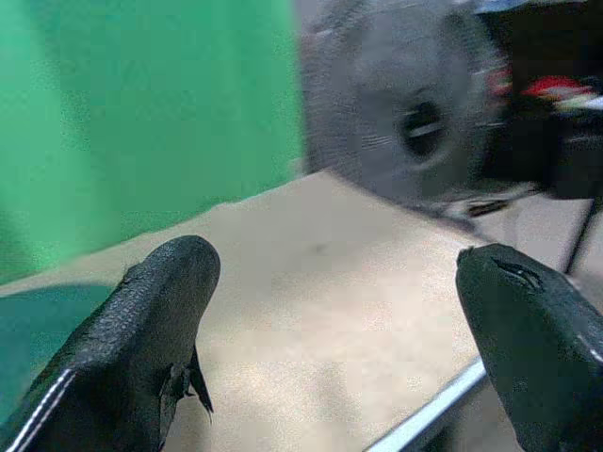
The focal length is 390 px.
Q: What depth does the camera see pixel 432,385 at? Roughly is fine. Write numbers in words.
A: Two hundred twenty-five millimetres.
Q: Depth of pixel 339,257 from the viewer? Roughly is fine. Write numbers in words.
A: Three hundred forty-five millimetres.
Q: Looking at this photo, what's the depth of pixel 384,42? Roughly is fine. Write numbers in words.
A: Five hundred eighty-two millimetres.
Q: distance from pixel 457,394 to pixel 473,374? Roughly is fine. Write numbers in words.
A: Sixteen millimetres.
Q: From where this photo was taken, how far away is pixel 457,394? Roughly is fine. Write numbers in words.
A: Two hundred twenty-four millimetres.
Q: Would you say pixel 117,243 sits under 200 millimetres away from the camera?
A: Nope.
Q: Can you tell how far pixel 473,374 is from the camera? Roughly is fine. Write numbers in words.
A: Two hundred thirty millimetres.
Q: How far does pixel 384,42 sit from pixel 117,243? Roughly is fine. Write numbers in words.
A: Four hundred seventy-two millimetres.
